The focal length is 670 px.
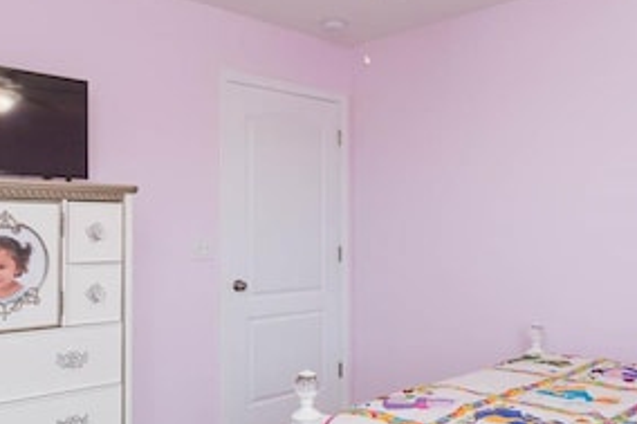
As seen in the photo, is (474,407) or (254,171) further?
(254,171)

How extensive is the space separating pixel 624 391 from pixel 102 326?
2.02 m

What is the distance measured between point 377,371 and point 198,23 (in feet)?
7.67

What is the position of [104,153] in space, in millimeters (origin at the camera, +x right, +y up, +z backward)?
(-1019, 278, -3370)

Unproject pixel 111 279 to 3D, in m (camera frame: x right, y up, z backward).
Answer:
(-0.83, -0.28, -2.80)

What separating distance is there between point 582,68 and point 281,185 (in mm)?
1855

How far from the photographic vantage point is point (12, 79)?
2904 mm

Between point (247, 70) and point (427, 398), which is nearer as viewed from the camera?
point (427, 398)

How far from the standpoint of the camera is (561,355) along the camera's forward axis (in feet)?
10.3

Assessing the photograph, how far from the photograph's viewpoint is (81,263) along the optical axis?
2.73m

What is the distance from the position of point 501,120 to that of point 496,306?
1019mm

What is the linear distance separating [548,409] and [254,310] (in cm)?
223

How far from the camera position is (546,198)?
3.35 metres

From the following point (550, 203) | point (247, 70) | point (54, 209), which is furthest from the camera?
point (247, 70)

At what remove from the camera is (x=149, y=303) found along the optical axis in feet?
11.5

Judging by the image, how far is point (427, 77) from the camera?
13.0 feet

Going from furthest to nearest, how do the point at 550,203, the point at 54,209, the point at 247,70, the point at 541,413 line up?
the point at 247,70
the point at 550,203
the point at 54,209
the point at 541,413

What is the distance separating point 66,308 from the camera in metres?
2.69

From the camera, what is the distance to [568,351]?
322 centimetres

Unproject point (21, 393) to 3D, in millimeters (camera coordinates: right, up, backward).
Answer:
(-1077, -671, -2562)

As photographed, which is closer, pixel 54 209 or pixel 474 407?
pixel 474 407

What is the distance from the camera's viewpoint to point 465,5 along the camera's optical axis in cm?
358

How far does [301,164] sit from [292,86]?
1.58 ft
